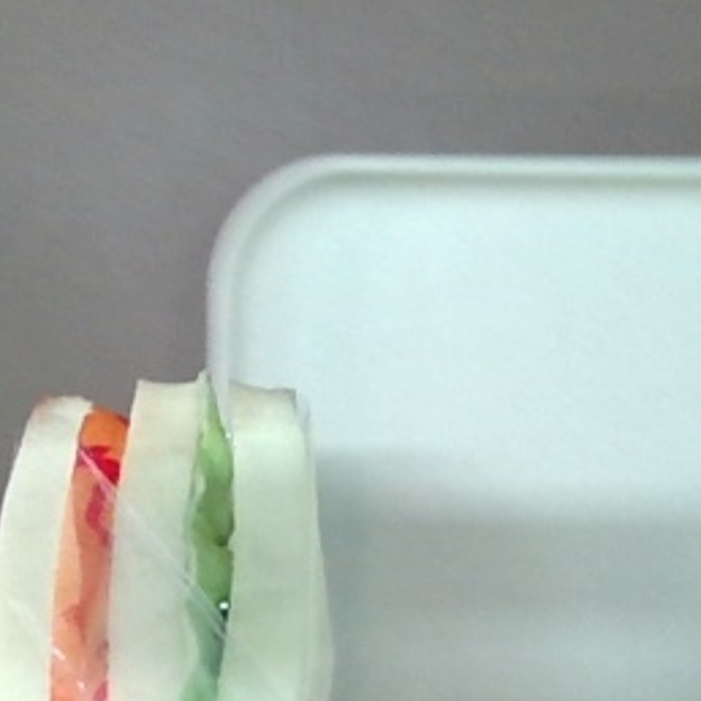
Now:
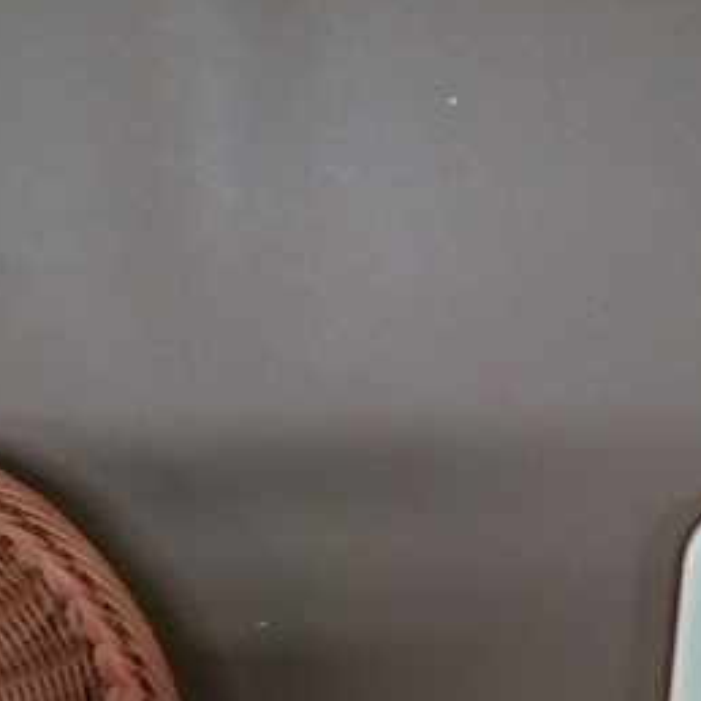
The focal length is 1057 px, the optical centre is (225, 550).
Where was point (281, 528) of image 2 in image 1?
out of view
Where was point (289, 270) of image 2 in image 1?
out of view
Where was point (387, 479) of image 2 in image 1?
out of view
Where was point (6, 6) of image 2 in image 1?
out of view
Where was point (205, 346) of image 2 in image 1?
out of view
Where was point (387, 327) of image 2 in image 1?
out of view
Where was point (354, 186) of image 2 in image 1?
out of view
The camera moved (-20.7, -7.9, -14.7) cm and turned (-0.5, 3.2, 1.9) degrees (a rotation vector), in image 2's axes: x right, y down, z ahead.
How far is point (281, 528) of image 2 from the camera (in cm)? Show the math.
In image 1: out of view, so can't triangulate
Estimated depth ≈ 44.8 cm
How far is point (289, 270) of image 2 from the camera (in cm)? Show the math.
In image 1: out of view, so can't triangulate
Estimated depth ≈ 42.5 cm
